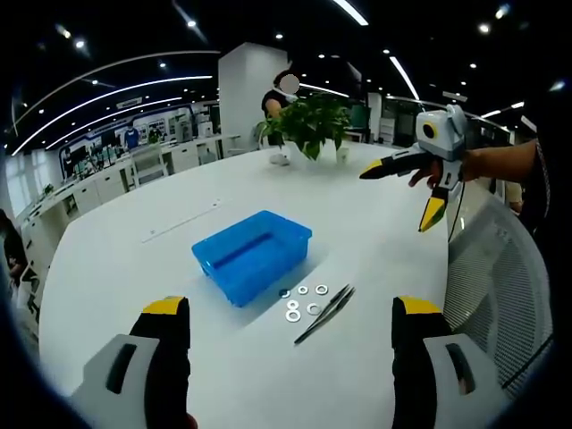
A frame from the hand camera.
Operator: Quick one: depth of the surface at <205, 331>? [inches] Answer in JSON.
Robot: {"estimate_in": 7.6}
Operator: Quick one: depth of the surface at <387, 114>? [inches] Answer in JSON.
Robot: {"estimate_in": 207.0}
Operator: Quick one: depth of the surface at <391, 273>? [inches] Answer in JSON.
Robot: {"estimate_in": 10.9}
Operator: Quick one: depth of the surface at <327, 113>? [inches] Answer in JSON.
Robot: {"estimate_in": 26.5}
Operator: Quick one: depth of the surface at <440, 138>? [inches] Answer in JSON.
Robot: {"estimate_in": 7.3}
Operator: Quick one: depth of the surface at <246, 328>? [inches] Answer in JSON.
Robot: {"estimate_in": 8.1}
